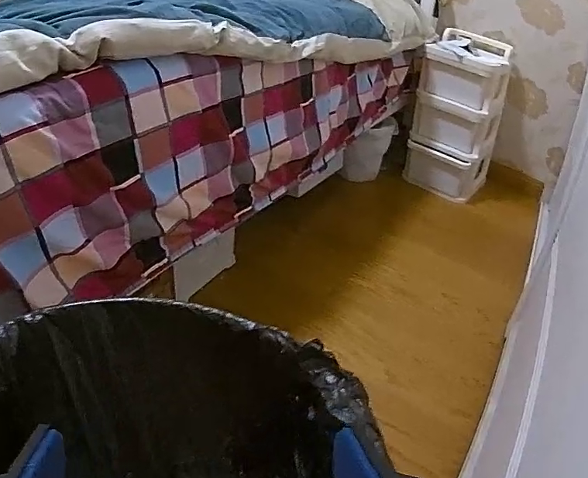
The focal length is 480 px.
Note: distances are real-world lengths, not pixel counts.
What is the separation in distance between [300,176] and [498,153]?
3.656 feet

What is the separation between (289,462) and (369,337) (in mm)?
843

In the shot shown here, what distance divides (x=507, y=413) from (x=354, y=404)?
0.573 m

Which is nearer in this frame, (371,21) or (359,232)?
(371,21)

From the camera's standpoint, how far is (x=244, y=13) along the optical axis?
2.671ft

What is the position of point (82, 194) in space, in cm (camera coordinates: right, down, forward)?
(-27.2, -6.5, 58.0)

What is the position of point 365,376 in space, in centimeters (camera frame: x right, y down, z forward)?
(15.6, 28.3, 97.1)

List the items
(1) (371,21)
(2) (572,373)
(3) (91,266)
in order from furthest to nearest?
(1) (371,21), (3) (91,266), (2) (572,373)

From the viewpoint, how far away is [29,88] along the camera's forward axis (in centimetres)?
49.1

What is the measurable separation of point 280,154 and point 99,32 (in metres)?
0.523

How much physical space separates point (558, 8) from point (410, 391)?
1.511 meters

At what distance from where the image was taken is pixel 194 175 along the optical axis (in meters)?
0.779

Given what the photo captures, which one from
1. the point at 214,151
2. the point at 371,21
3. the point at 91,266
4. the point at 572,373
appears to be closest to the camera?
the point at 572,373

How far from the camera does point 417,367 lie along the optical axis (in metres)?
1.008

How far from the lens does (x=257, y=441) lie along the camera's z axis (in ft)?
0.891

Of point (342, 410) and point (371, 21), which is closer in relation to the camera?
point (342, 410)

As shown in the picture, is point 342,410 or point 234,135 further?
point 234,135

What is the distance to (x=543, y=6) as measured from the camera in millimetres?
1479

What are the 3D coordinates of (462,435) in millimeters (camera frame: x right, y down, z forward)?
(355, 373, 863)

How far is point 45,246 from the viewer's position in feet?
1.784

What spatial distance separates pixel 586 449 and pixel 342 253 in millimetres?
1053

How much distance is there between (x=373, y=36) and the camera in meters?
1.199

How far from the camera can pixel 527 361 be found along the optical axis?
69.1 centimetres
